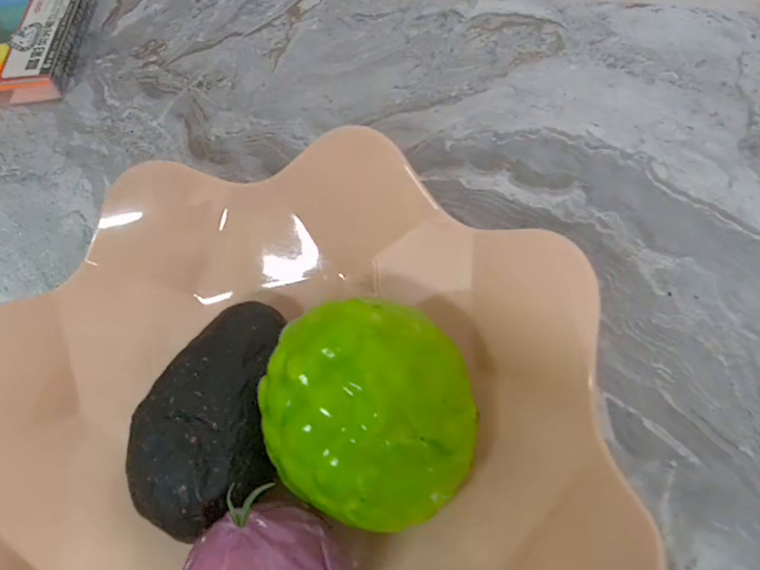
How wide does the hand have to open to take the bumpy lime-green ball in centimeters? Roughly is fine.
7

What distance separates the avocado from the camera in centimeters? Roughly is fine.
25

